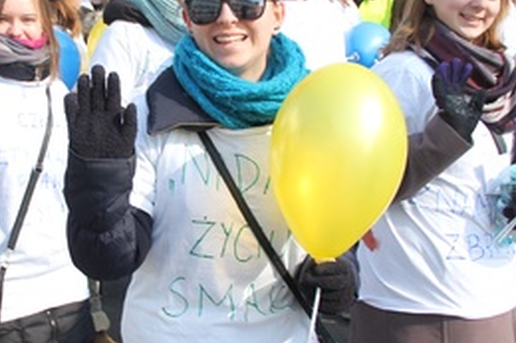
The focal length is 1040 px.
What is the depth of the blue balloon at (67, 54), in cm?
406.6
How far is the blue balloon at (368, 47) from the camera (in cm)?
523.0
